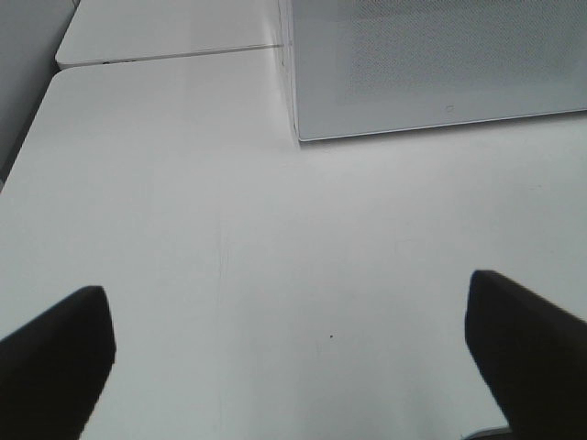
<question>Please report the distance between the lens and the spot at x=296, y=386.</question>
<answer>The spot at x=296, y=386 sits about 35.7 cm away.</answer>
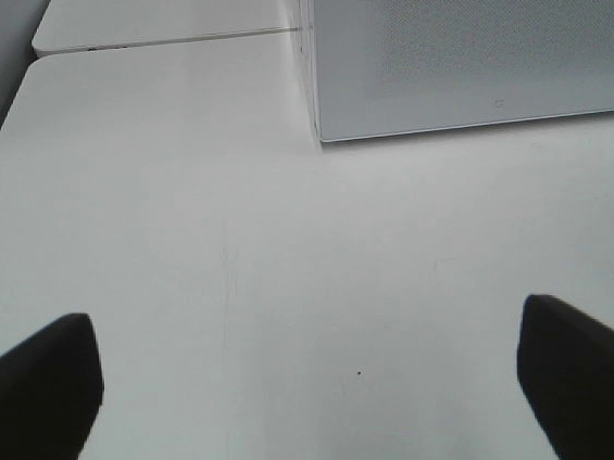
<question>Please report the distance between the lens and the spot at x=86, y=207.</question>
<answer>The spot at x=86, y=207 sits about 50.9 cm away.</answer>
